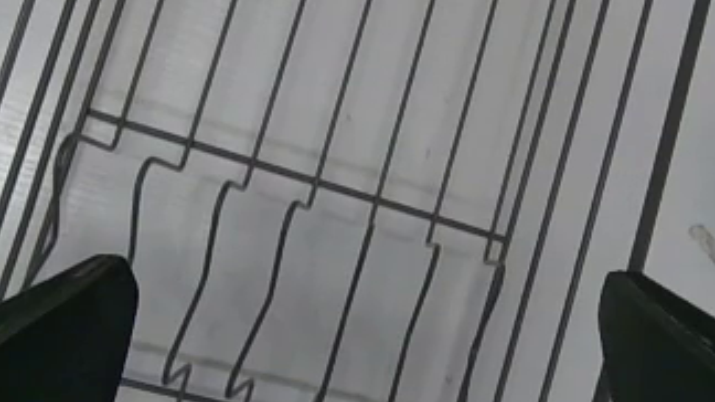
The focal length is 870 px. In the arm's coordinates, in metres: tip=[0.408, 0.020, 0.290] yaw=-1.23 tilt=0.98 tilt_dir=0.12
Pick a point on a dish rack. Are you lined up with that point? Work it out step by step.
Dish rack: pixel (336, 25)
Going straight down, the gripper lands at: (209, 248)
Offset right in the image ≈ 0.060 m
Offset up in the image ≈ 0.109 m
Image right, in the arm's axes = (cos(yaw), sin(yaw)) = (cos(-1.23), sin(-1.23)) = (0.334, -0.942)
Image up, in the arm's axes = (-sin(yaw), cos(yaw)) = (0.942, 0.334)
Move = offset right × image right + offset up × image up = 0.060 × (0.334, -0.942) + 0.109 × (0.942, 0.334) = (0.123, -0.020) m
Target = tip + move = (0.408, 0.020) + (0.123, -0.020) = (0.531, 0.000) m
Distance to move = √(0.123² + (-0.020)²) = 0.125 m
Lined up (within 0.02 m)? 0.125 ≥ 0.02, so no
